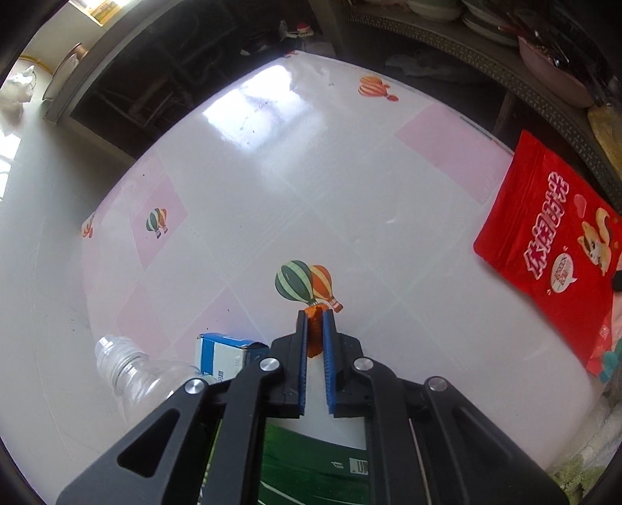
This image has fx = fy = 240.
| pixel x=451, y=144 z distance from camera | 16.3cm. |
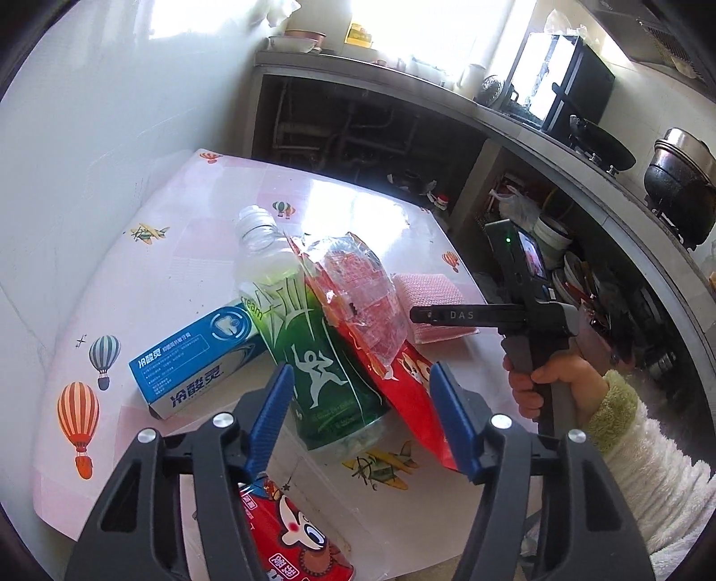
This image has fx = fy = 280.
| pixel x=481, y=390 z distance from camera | 28.8cm. |
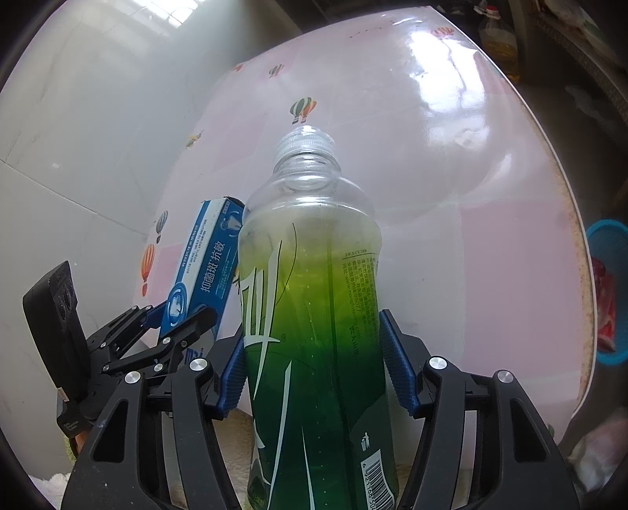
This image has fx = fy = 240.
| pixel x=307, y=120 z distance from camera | 21.7cm. |
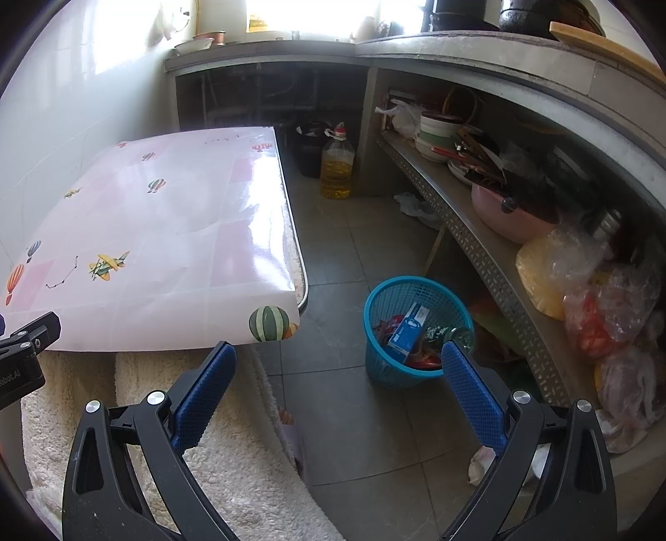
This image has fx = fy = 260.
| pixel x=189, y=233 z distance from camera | 24.9cm. |
